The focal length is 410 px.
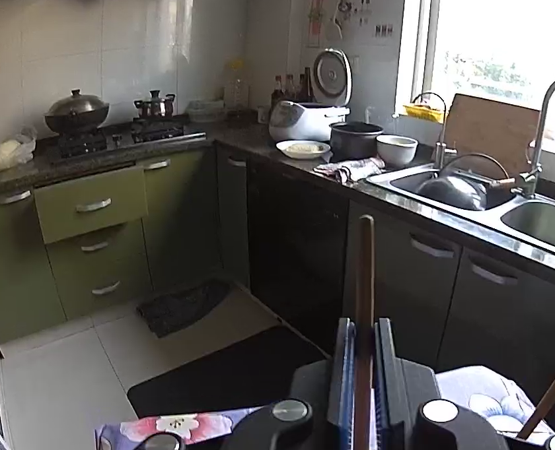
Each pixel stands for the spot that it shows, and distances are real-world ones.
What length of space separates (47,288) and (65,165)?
538mm

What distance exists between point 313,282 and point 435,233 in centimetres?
61.7

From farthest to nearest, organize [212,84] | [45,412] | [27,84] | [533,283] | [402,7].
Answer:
[212,84] > [27,84] > [402,7] > [45,412] > [533,283]

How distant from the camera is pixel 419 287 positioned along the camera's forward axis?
1.058 m

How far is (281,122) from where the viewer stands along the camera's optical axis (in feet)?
5.378

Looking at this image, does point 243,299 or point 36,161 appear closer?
point 36,161

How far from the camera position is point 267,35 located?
7.023ft

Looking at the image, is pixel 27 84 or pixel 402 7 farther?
pixel 27 84

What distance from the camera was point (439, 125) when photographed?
1495 mm

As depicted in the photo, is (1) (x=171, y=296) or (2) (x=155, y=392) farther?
(1) (x=171, y=296)

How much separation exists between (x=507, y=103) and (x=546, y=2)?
44.6 centimetres

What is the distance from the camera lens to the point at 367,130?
154.2 centimetres

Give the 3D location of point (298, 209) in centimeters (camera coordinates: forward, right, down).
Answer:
(144.1, 7.6, -5.5)

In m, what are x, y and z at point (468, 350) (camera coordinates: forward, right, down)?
(0.953, 0.494, 0.336)

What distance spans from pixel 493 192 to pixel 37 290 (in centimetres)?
183.7

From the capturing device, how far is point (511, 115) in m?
1.226

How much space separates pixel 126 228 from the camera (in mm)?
1728

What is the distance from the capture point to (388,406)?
77 millimetres

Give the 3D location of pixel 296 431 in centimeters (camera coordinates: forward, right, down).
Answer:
(7.4, 0.2, 4.1)

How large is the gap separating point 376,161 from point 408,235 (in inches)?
15.73

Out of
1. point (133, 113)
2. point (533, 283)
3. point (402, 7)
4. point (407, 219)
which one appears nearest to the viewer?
point (533, 283)

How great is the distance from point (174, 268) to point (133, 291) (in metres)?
0.234

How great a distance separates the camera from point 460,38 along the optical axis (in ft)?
4.733
